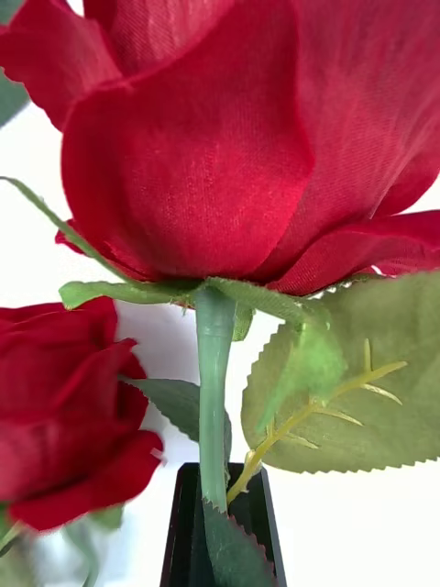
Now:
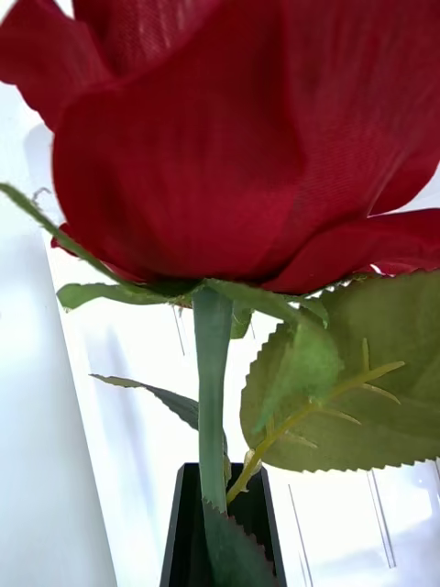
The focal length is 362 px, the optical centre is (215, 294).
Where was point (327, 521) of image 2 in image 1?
out of view
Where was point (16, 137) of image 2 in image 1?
out of view
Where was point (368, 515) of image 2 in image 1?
out of view
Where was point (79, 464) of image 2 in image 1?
out of view
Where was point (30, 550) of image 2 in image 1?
out of view
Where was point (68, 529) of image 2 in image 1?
out of view
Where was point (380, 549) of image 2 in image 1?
out of view
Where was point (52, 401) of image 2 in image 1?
out of view
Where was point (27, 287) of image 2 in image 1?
out of view
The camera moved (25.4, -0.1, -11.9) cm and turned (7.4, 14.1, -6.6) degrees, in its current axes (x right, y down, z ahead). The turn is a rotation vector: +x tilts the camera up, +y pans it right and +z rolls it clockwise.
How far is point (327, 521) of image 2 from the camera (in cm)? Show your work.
Same point in image 1: out of view, so can't triangulate
Depth ≈ 24.9 cm
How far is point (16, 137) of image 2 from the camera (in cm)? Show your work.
Same point in image 1: out of view, so can't triangulate
Depth ≈ 26.7 cm
